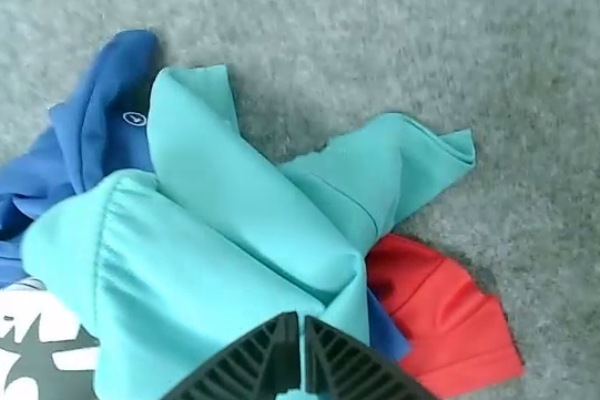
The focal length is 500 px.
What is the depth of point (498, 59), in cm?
26.4
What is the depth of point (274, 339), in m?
0.117
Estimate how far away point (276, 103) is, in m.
0.280
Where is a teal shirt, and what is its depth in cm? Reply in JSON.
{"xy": [173, 259], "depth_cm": 16.7}
